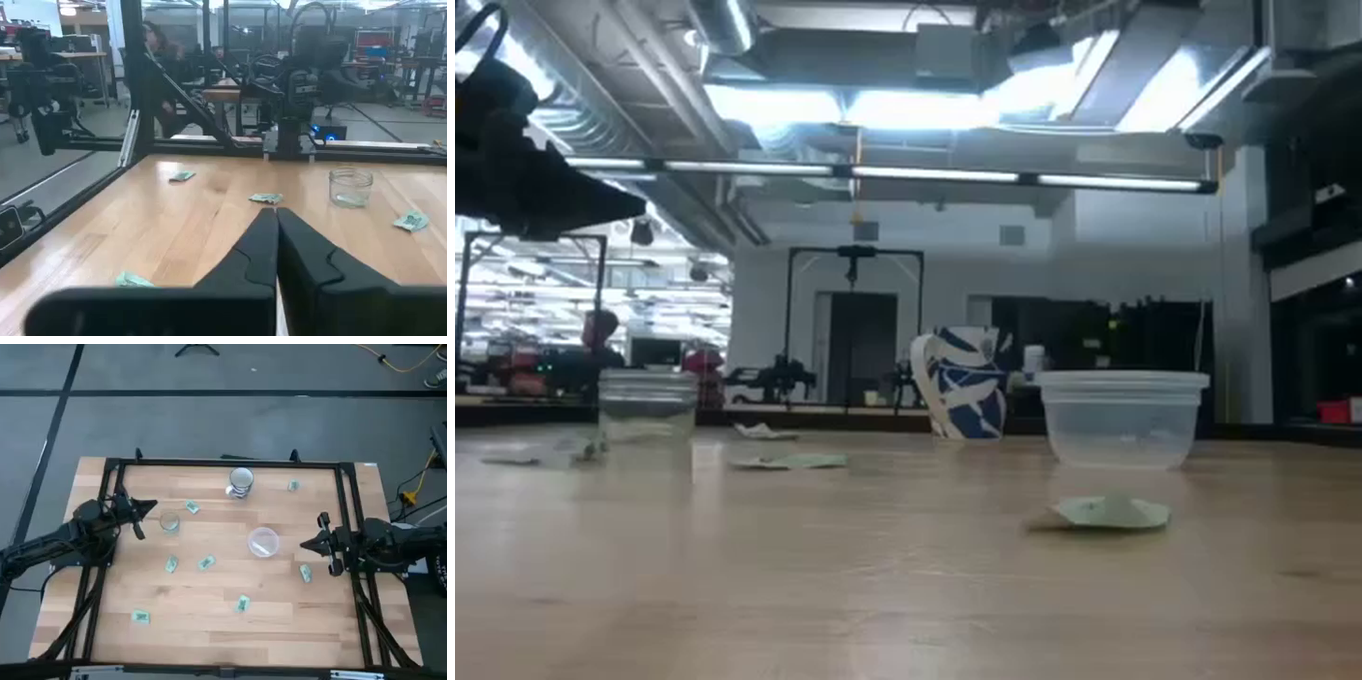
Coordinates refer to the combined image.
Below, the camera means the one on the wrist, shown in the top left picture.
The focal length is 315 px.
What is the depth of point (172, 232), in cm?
44.6
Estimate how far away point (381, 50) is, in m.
4.390
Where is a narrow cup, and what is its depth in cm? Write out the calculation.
Pixel: (351, 187)
Edge pixels: (329, 185), (370, 189)
Apparent size = sqrt((370 - 329)^2 + (189 - 185)^2) = 41 px
Real size ≈ 6.7 cm
Depth = focal length * real size / apparent size = 315 * 6.7 / 41 = 51.5 cm
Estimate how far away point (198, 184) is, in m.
0.613
